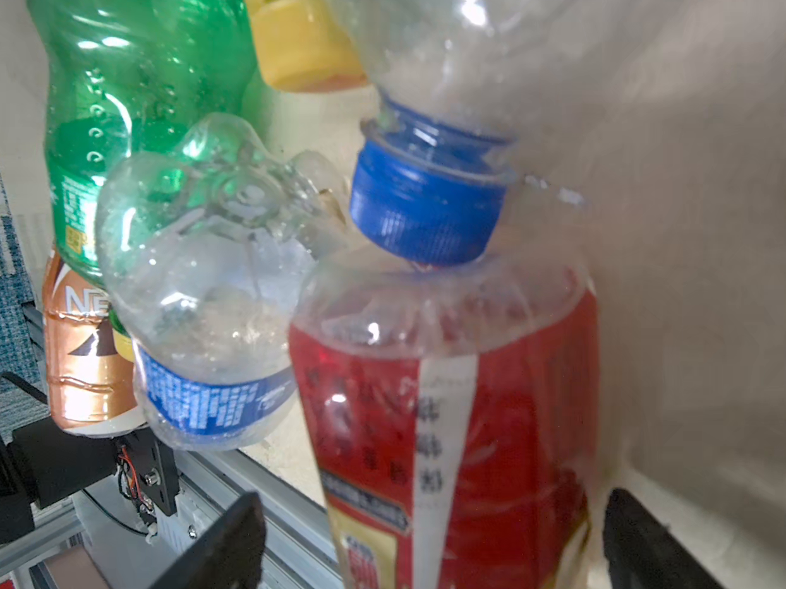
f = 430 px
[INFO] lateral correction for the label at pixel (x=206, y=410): Left
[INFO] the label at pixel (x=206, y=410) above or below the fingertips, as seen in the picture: Above
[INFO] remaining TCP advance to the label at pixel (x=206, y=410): 4 cm
